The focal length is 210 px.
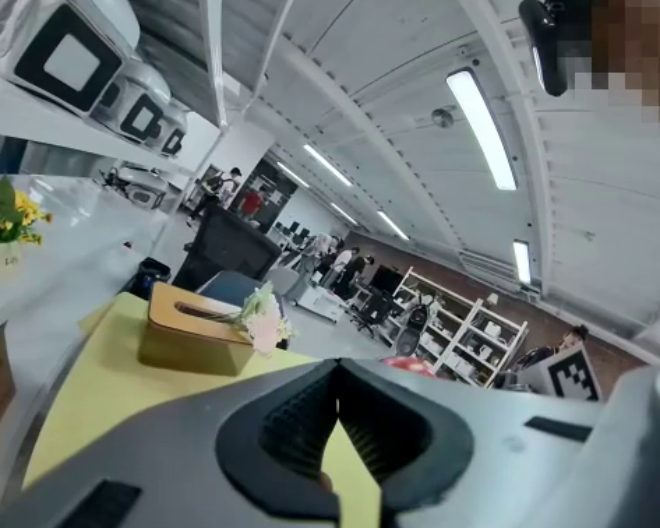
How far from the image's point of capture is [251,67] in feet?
3.516

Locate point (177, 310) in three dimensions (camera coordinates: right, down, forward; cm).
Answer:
(-26.4, 8.3, 31.8)

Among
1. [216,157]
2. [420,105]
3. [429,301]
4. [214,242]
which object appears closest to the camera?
[214,242]

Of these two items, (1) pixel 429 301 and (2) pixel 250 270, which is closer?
(2) pixel 250 270

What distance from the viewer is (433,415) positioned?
0.183ft

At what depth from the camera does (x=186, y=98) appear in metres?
1.056

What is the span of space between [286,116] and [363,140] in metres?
1.952

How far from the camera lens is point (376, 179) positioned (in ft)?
13.367

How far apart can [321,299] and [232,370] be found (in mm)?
3365

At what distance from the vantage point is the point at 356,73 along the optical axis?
1.860m

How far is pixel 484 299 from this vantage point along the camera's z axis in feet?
12.294

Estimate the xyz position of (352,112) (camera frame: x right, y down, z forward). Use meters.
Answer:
(0.291, -1.989, 2.381)

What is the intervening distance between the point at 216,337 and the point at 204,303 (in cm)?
10.2

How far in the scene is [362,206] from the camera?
15.207 ft

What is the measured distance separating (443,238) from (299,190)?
3.431m

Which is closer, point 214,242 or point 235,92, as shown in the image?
point 214,242

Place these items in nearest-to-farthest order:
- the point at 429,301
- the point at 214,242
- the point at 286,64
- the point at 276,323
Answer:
the point at 276,323
the point at 214,242
the point at 286,64
the point at 429,301

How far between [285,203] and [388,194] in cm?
240.9

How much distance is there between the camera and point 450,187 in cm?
280.2

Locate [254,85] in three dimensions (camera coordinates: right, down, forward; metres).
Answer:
(-0.595, -1.388, 1.287)

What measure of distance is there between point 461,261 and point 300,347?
385.3 cm

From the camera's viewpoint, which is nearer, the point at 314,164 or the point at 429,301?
the point at 429,301

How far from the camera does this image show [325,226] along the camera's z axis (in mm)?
4836
